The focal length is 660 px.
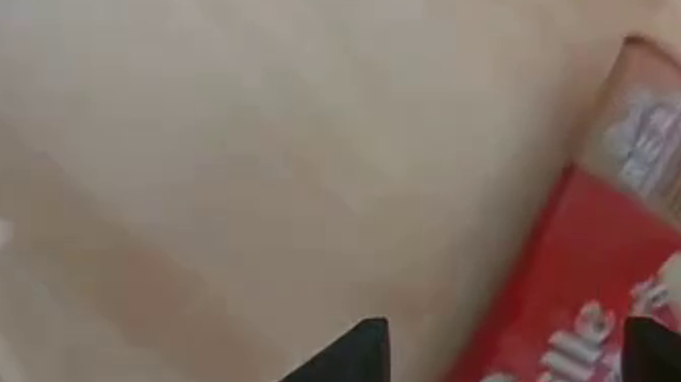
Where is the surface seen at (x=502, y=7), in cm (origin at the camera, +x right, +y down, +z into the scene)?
(3.6, -4.0, 14.3)

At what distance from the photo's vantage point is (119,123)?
0.137m

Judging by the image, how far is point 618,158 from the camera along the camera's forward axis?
13.1cm

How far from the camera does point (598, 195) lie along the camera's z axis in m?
0.131

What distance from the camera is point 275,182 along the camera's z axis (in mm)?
140

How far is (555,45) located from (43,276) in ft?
0.379

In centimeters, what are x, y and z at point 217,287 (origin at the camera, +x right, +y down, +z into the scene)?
(-2.4, 2.0, 14.0)

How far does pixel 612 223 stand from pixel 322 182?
61 mm

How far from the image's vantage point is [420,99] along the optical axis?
14.2 cm

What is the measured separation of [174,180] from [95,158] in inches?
0.59

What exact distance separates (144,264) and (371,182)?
48 millimetres

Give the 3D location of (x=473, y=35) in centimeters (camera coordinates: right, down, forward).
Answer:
(2.9, -3.4, 14.3)

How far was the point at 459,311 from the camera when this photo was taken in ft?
0.473

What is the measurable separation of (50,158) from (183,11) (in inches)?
1.49

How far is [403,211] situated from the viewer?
14.3cm

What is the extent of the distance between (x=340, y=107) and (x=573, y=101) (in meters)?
0.053

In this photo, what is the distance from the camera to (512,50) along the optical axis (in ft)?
0.471

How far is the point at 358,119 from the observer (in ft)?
0.463
